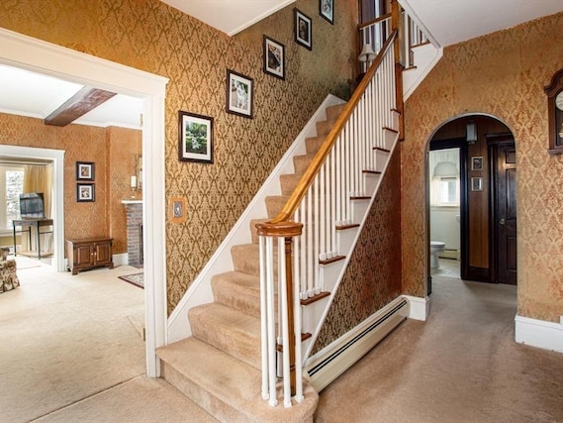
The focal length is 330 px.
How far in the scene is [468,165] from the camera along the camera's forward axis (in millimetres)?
4857

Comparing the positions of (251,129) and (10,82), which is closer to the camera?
(251,129)

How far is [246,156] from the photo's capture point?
3.01 metres

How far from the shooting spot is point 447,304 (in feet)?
12.7

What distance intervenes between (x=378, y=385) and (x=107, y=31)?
295 cm

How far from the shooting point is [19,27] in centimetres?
179

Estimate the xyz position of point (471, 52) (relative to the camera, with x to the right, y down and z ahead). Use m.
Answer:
(1.84, -1.53, 3.08)

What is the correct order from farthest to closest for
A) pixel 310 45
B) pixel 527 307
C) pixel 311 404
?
pixel 310 45 > pixel 527 307 > pixel 311 404

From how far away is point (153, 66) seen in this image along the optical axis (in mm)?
2322

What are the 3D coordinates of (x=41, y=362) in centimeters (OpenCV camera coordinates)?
(-189, 118, 264)

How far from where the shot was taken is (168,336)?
243cm

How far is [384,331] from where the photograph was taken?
9.80 feet

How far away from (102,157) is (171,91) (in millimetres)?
4665

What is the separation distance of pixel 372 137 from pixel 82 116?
4872 mm

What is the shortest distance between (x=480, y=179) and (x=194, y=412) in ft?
15.7

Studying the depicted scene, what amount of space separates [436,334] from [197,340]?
2.20 metres

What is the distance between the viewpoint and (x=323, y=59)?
161 inches

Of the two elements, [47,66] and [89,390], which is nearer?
[47,66]

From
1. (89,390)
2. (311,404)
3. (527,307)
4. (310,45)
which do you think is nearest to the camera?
(311,404)

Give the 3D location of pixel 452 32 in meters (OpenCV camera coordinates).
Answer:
(1.58, -1.65, 2.94)

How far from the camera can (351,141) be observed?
2570 mm

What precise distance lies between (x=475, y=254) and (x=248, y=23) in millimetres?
4509

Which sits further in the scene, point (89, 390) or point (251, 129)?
point (251, 129)
